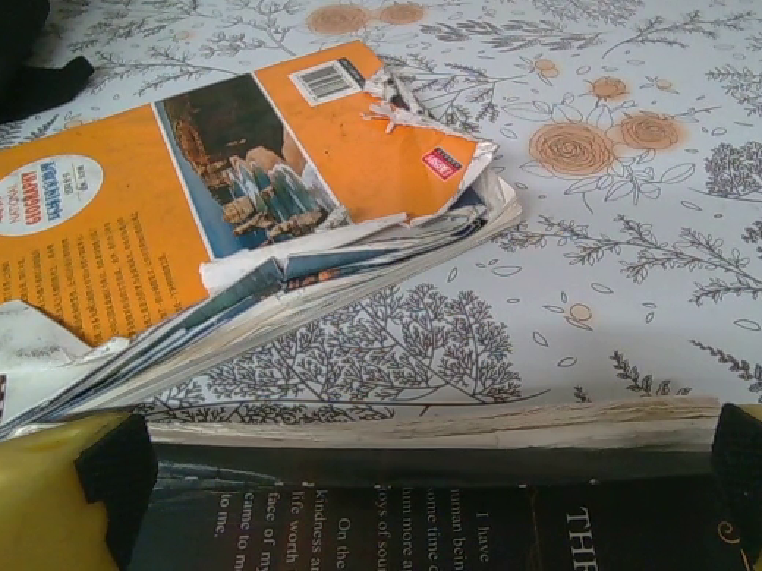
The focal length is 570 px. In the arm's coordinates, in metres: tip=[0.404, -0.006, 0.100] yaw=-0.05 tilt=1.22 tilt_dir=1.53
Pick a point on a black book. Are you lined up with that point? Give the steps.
Black book: at (438, 520)
Where the gripper would land if lowered straight down: (441, 554)
Offset right in the image: about 0.000 m
Offset up in the image: about 0.008 m
Image right, in the arm's axes = (cos(yaw), sin(yaw)) = (cos(-0.05), sin(-0.05)) = (0.999, -0.050)
Image up, in the arm's axes = (-sin(yaw), cos(yaw)) = (0.050, 0.999)
Move = offset right * image right + offset up * image up = 0.000 * (0.999, -0.050) + 0.008 * (0.050, 0.999) = (0.000, 0.008) m
Target = tip + move = (0.404, -0.006) + (0.000, 0.008) = (0.404, 0.002) m
Length of the move = sqrt(0.000^2 + 0.008^2) = 0.008 m
Lined up (within 0.02 m)? 0.008 < 0.02, so yes
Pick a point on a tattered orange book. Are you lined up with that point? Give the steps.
Tattered orange book: at (232, 205)
Where the gripper would land if lowered straight down: (441, 554)
Offset right in the image: about -0.082 m
Offset up in the image: about 0.131 m
Image right, in the arm's axes = (cos(yaw), sin(yaw)) = (cos(-0.05), sin(-0.05)) = (0.999, -0.050)
Image up, in the arm's axes = (-sin(yaw), cos(yaw)) = (0.050, 0.999)
Move = offset right * image right + offset up * image up = -0.082 * (0.999, -0.050) + 0.131 * (0.050, 0.999) = (-0.075, 0.135) m
Target = tip + move = (0.404, -0.006) + (-0.075, 0.135) = (0.329, 0.129) m
Length of the move = sqrt((-0.075)^2 + 0.135^2) = 0.154 m
Lined up (within 0.02 m)? 0.154 >= 0.02, so no
